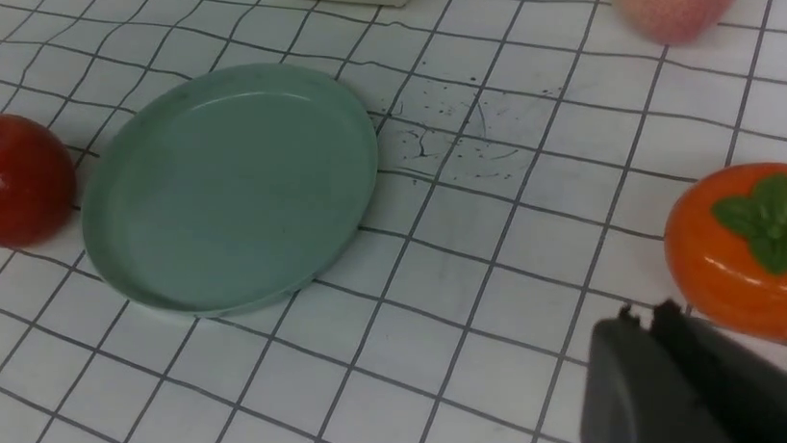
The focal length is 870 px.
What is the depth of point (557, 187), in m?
0.482
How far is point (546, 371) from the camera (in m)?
0.420
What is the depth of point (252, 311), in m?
0.483
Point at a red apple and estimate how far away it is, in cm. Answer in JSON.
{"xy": [4, 171], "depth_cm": 51.9}
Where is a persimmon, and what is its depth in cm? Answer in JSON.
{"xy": [778, 250], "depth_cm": 36.8}
